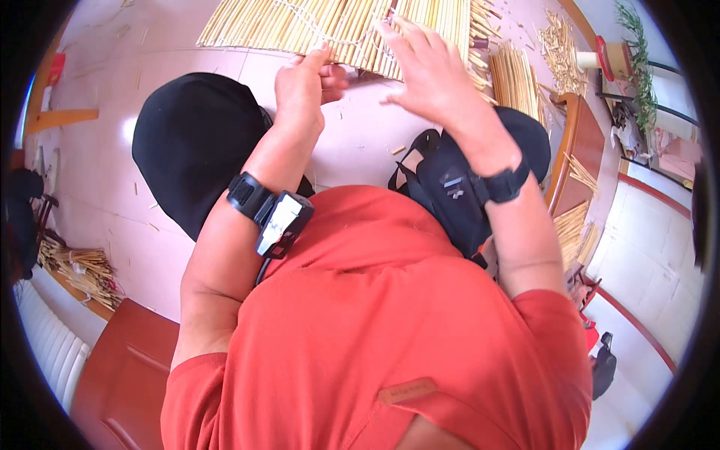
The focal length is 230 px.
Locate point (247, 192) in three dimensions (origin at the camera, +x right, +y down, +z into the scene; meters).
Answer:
(-0.108, -0.023, 0.206)

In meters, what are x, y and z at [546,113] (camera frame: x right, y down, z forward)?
(0.880, -0.480, 0.733)

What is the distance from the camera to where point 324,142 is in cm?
61.2

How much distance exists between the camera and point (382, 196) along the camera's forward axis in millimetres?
330

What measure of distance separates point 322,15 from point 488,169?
0.284 meters

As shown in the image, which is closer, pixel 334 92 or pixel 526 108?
pixel 334 92

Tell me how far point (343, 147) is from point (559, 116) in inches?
44.11

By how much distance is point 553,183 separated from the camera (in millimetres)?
723

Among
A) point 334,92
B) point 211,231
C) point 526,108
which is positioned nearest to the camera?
point 211,231

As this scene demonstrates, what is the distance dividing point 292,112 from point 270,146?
4.1cm

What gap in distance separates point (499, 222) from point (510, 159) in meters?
0.082

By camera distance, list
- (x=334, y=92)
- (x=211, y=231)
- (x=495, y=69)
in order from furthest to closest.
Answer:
(x=495, y=69)
(x=334, y=92)
(x=211, y=231)

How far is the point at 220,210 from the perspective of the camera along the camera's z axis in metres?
0.208

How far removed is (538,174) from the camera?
0.262m

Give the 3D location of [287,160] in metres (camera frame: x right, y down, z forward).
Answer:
(-0.072, -0.055, 0.220)

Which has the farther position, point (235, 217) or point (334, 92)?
point (334, 92)

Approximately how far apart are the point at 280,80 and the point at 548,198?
1.034 meters

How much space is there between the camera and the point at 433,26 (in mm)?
242

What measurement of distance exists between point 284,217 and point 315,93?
0.432ft

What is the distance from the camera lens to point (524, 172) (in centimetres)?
20.4

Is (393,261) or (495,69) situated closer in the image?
(393,261)

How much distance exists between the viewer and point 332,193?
1.032 ft

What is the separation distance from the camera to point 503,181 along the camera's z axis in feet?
0.682
